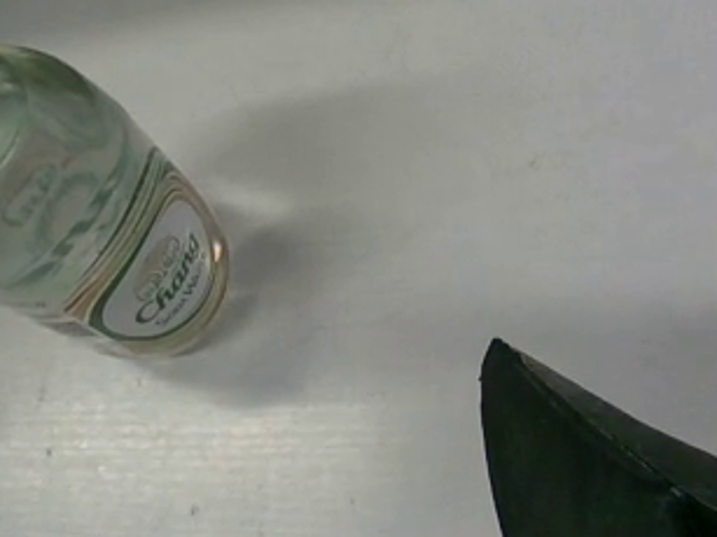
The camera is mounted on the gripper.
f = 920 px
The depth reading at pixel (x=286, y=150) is 34 cm.
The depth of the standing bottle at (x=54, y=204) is 22 cm.
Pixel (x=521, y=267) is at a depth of 31 cm.
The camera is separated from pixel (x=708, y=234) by 30 cm.
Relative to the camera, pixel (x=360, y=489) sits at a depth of 29 cm.
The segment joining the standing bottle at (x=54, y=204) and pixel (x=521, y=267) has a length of 16 cm.
